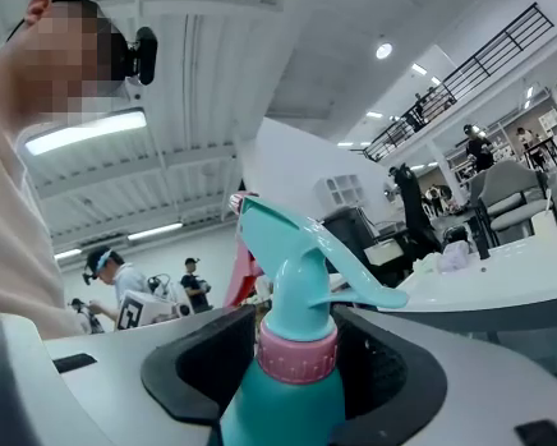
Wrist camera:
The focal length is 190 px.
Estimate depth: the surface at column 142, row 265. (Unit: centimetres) 405.6 centimetres.
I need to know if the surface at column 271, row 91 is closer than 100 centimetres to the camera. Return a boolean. False
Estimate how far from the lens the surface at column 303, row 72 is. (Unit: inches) 185.6 inches.
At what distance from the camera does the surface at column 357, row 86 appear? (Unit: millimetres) 5628 millimetres.
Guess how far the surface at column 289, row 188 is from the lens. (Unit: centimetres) 330.4 centimetres.
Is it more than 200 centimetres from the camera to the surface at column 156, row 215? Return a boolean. True
